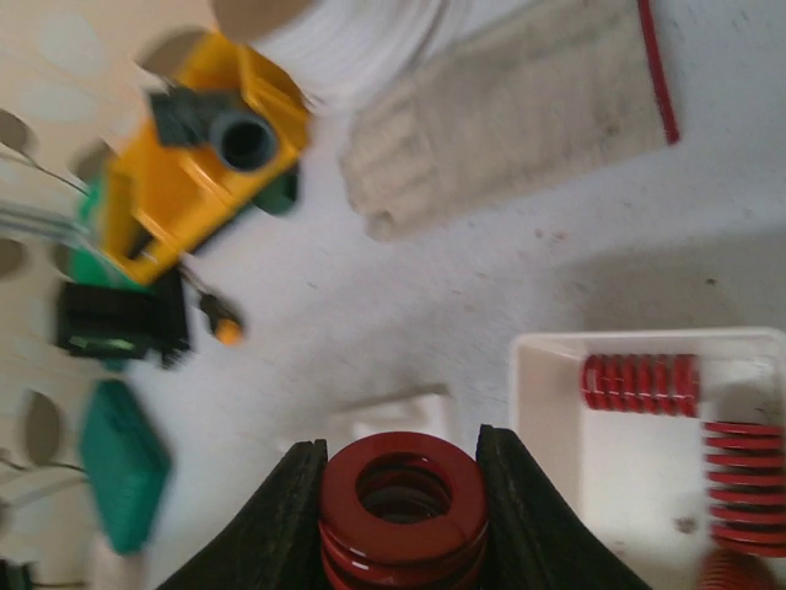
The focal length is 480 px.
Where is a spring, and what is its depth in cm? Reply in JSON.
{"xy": [645, 384], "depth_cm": 22.9}
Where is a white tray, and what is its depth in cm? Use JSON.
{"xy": [629, 470], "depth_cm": 25.5}
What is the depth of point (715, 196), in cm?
24.9
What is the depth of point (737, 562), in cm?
20.5
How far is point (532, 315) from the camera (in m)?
0.307
